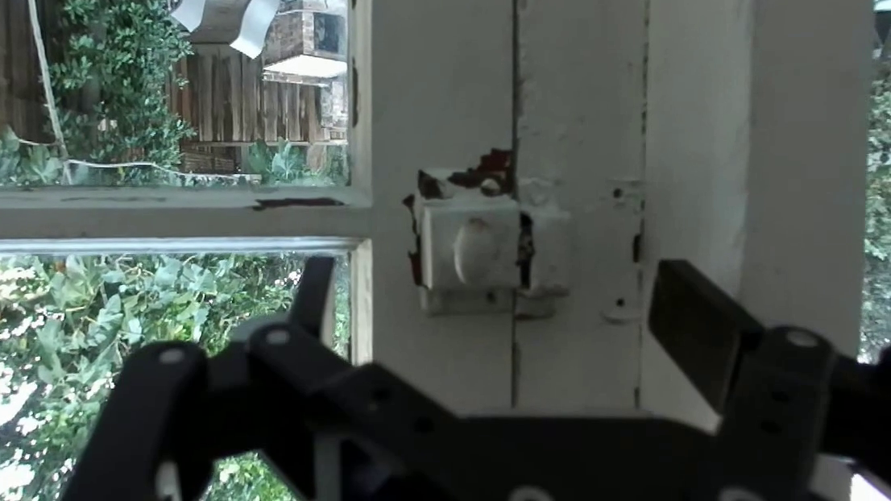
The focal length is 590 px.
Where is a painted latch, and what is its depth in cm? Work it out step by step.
Pixel: (491, 256)
Edge pixels: (483, 158), (498, 312)
Apparent span = √((498 − 483)² + (312 − 158)²) = 155 px
Actual span ≈ 5.1 cm
Distance from the camera = focal length × actual span / apparent span = 590 × 5.1 / 155 = 19.4 cm
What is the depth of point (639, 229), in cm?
19.9
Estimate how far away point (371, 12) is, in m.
0.190
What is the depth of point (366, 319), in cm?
20.3
